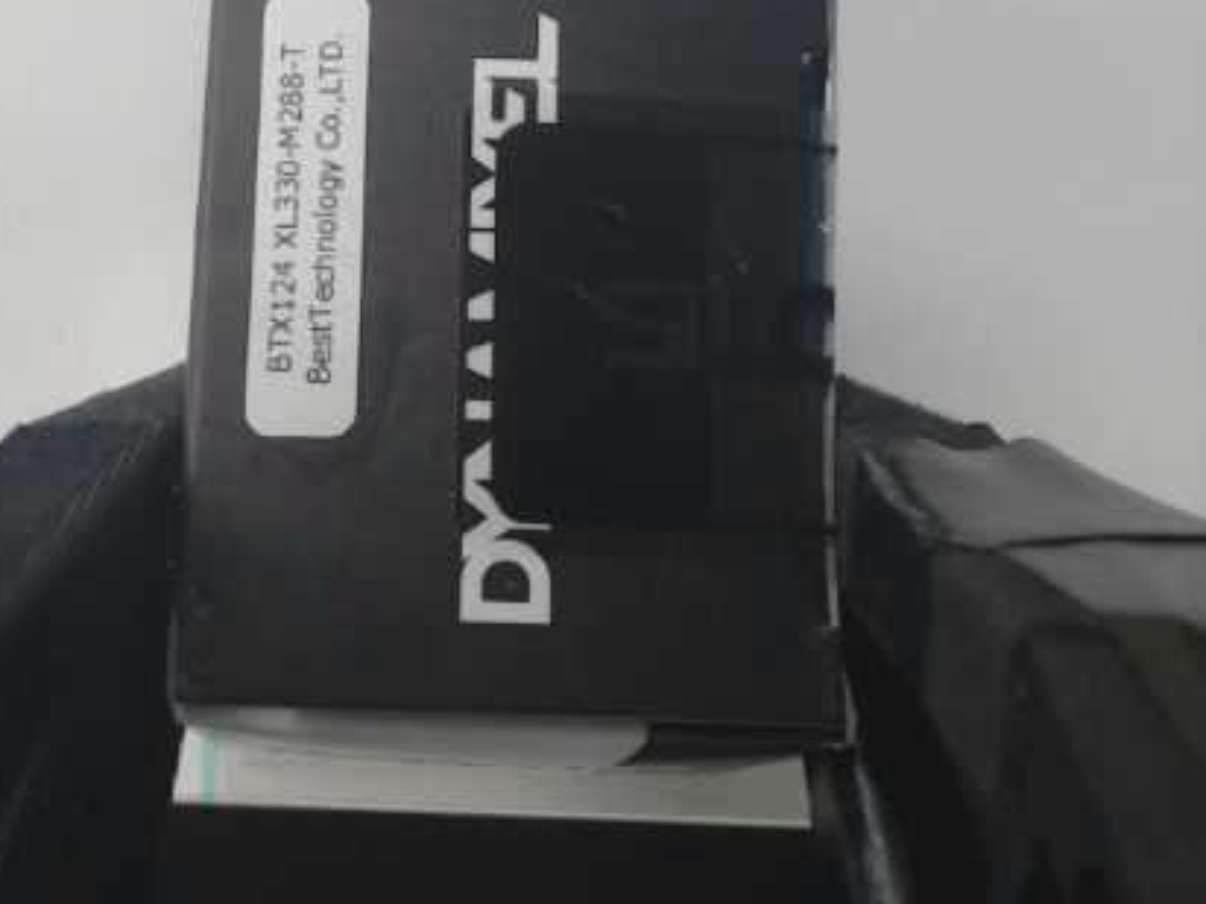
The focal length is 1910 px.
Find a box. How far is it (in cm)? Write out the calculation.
Pixel: (513, 373)
Endpoints: (193, 323), (830, 356)
Size in pixels = sqrt((830 - 193)^2 + (356 - 323)^2) = 638 px
Real size: about 4.3 cm
Distance from the camera = focal length * real size / size in pixels = 1910 * 4.3 / 638 = 12.9 cm
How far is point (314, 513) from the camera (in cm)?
12.7
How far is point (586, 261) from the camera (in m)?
0.130
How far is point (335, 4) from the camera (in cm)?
13.6
